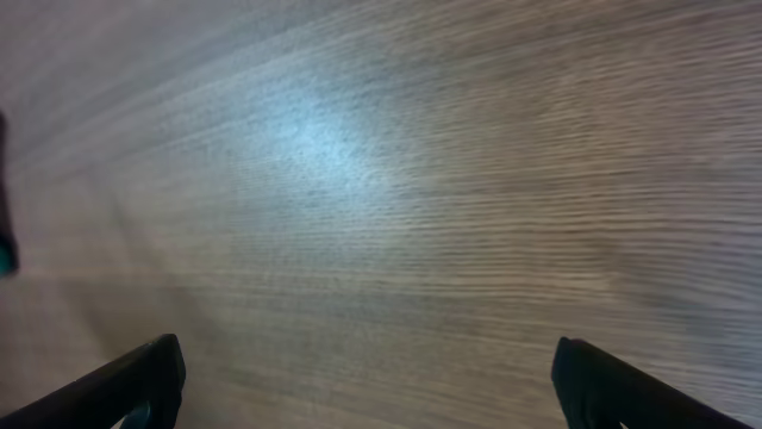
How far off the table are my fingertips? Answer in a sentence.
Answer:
The tips are 10.4cm up.
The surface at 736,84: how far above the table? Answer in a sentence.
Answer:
Its height is 0.0cm.
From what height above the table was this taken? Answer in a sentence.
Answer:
The camera is at 18.0cm.
